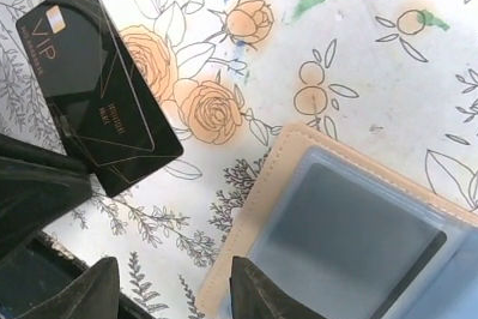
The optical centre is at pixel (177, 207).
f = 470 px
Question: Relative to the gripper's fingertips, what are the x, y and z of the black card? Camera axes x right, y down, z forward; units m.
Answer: (-0.031, -0.060, 0.079)

